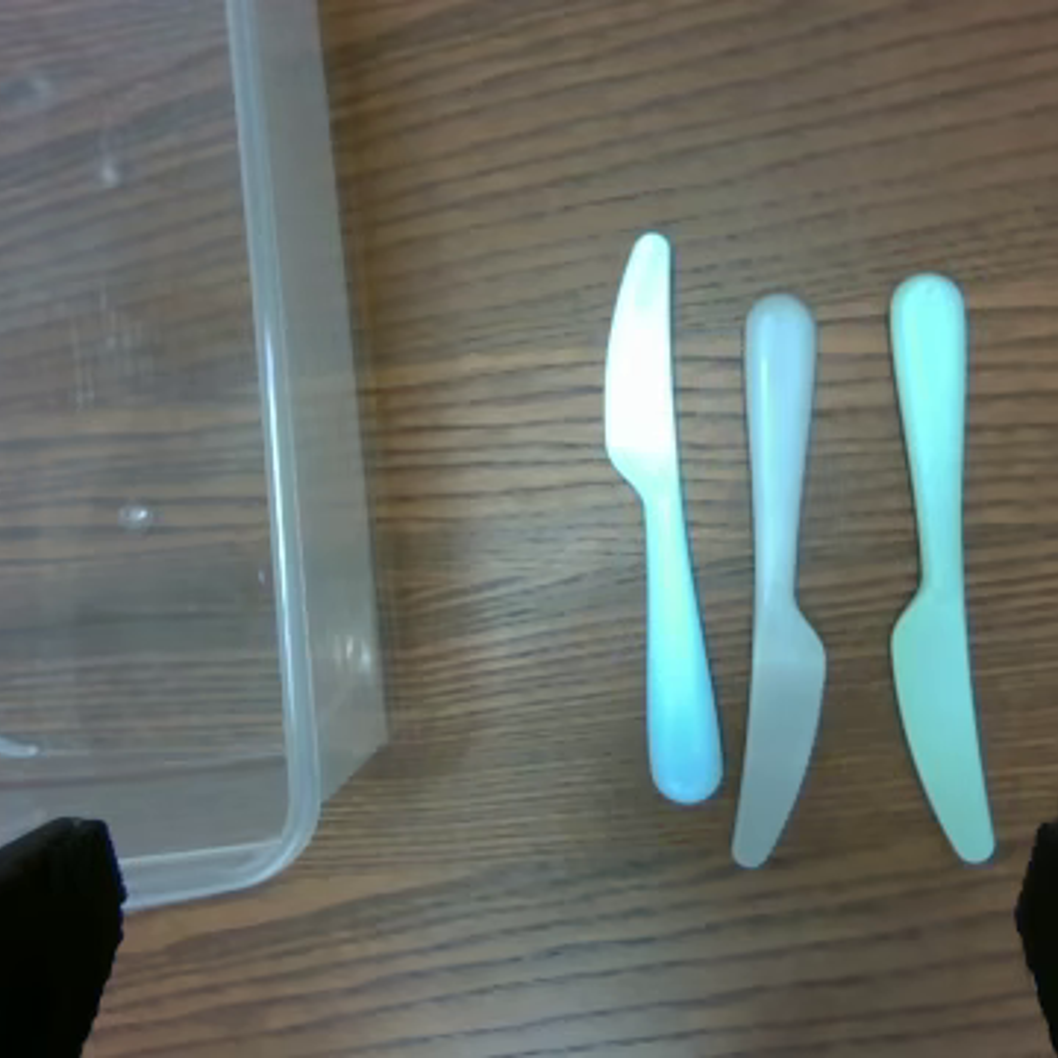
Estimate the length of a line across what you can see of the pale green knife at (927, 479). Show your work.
Real span ≈ 16.9 cm
Edges: (916, 278), (948, 835)
Span in the image = √((948 - 916)² + (835 - 278)²) = 558 px
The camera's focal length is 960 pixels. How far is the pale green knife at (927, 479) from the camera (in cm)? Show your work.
Depth = focal length · real span / span in the image = 960 · 16.9 / 558 = 29.1 cm
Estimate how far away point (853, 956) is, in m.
0.287
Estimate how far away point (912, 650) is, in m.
0.288
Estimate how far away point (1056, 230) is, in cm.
28.9
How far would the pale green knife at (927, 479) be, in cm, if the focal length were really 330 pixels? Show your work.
Depth = focal length · real span / span in the image = 330 · 16.9 / 558 = 10.0 cm
